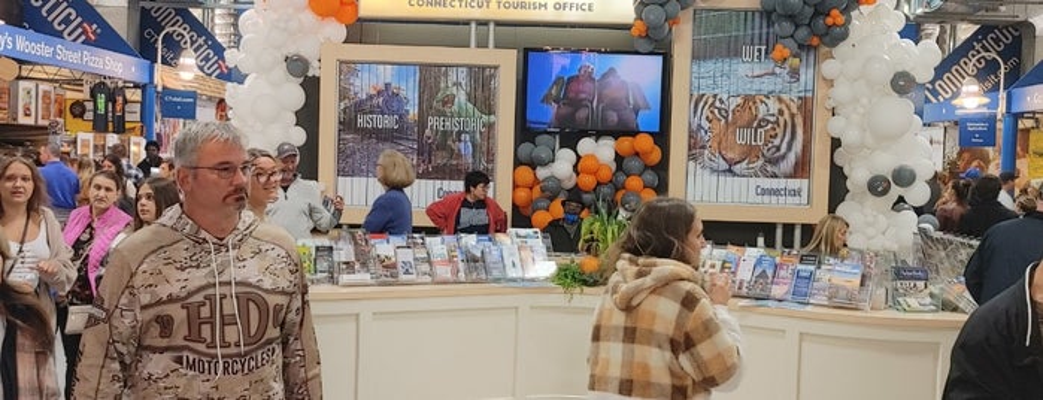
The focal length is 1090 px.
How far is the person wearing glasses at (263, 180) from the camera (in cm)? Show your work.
Edge pixels: (263, 150), (263, 221)
Physical size ≈ 29.8 cm
Size in the image = 221 − 150 = 71 px
Depth = focal length × physical size / size in the image = 1090 × 29.8 / 71 = 457.5 cm
